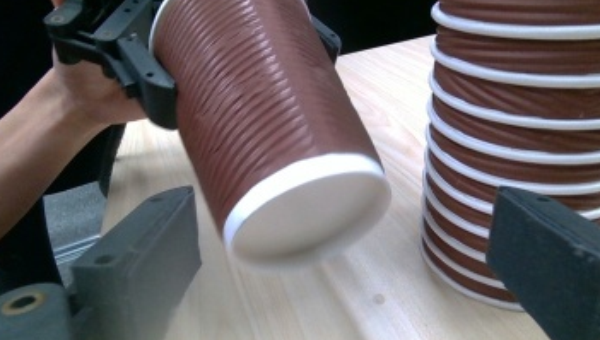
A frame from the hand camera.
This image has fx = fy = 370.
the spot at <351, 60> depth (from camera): 53 cm
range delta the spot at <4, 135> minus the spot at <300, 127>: 14 cm
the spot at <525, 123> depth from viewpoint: 12 cm
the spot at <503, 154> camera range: 13 cm
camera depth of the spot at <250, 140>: 12 cm
